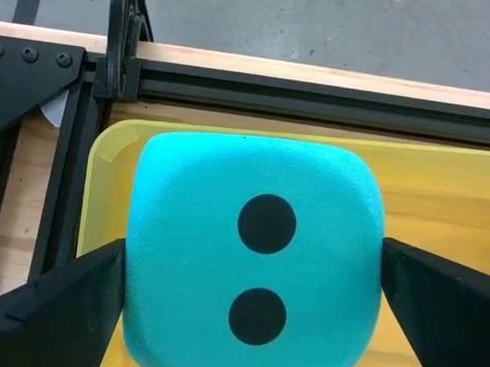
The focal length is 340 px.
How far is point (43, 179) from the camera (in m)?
0.207
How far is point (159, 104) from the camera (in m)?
0.213
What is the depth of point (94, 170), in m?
0.146
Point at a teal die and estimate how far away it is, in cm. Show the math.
Position in the image: (253, 266)
Edge pixels: (125, 253), (381, 260)
Size in the image = sqrt((381 - 125)**2 + (260 - 253)**2) = 256 px
Actual size ~ 7.4 cm
Depth = focal length * actual size / size in the image = 340 * 7.4 / 256 = 9.8 cm
